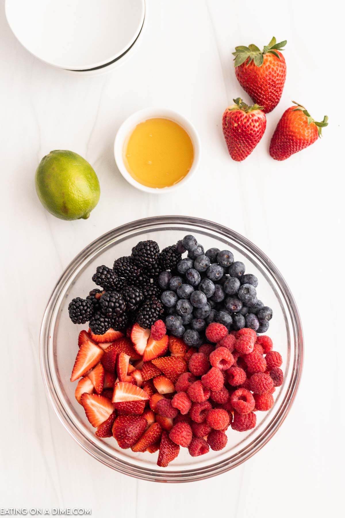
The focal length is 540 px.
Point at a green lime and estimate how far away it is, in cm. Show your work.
Pixel: (66, 185)
Endpoints: (49, 154), (86, 218)
Apparent size = √((86 − 49)² + (218 − 154)²) = 74 px
Physical size ≈ 6.0 cm
Depth = focal length × physical size ÷ apparent size = 540 × 6.0 ÷ 74 = 43.8 cm
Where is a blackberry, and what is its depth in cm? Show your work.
Pixel: (107, 279)
Endpoints: (95, 272), (123, 286)
Apparent size = √((123 − 95)² + (286 − 272)²) = 31 px
Physical size ≈ 2.3 cm
Depth = focal length × physical size ÷ apparent size = 540 × 2.3 ÷ 31 = 40.1 cm
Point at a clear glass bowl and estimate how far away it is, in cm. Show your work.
Pixel: (69, 332)
Endpoints: (42, 336), (300, 359)
Apparent size = √((300 − 42)² + (359 − 336)²) = 259 px
Physical size ≈ 21.2 cm
Depth = focal length × physical size ÷ apparent size = 540 × 21.2 ÷ 259 = 44.2 cm
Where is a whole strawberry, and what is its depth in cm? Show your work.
Pixel: (262, 72)
Endpoints: (255, 45), (269, 111)
Apparent size = √((269 − 255)² + (111 − 45)²) = 67 px
Physical size ≈ 5.8 cm
Depth = focal length × physical size ÷ apparent size = 540 × 5.8 ÷ 67 = 46.7 cm
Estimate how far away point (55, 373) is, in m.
0.435
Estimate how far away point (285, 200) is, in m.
0.487
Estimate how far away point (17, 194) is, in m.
0.479
